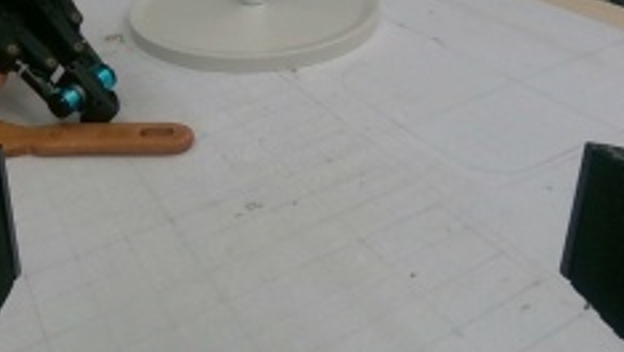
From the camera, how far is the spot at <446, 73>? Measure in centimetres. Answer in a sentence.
I'd estimate 40.7 cm.

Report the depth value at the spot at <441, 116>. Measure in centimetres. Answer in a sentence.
The camera is 36.3 cm from the spot at <441, 116>.

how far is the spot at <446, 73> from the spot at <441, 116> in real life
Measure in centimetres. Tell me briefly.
Estimated: 5.7 cm.

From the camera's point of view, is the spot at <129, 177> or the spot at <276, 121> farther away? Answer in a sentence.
The spot at <276, 121> sits farther back.

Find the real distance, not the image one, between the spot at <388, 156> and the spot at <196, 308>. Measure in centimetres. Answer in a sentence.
I'd say 14.2 cm.

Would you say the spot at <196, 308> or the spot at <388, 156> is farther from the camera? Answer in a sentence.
The spot at <388, 156>, it's more distant.

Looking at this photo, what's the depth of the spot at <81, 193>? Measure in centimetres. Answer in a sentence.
It's roughly 29.4 cm from the lens.

